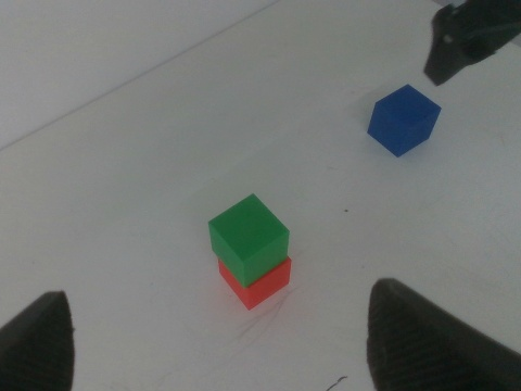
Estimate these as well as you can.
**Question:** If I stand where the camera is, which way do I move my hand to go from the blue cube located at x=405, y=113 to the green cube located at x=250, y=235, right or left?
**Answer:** left

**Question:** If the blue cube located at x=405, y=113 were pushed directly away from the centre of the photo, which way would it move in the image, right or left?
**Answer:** right

